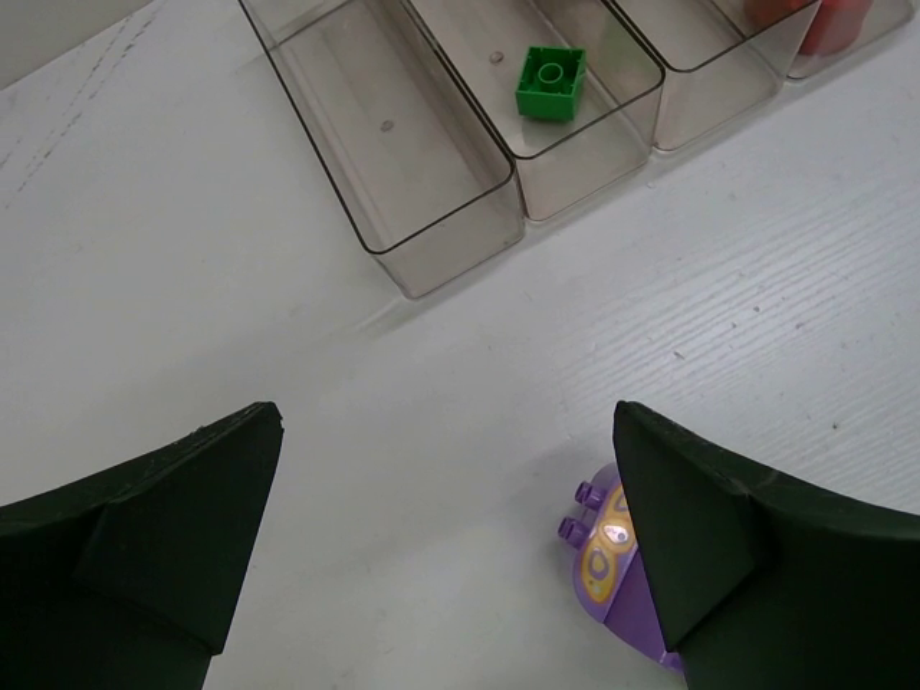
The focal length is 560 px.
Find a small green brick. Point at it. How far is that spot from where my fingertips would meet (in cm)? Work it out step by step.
Where the fingertips would meet: pixel (441, 414), depth ≈ 14.9 cm
Small green brick: pixel (551, 82), depth ≈ 29.7 cm
Ahead = object depth - fingertip depth = 29.7 - 14.9 = 14.8 cm
Right of the fingertips ≈ 5.2 cm
Down from the fingertips ≈ -16.0 cm
Straight-line distance = sqrt(ahead^2 + right^2 + down^2) = sqrt(14.8^2 + 5.2^2 + (-16.0)^2) = 22.4 cm
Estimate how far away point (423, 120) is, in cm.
33.8
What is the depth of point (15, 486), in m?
0.328
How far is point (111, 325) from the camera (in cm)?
34.5
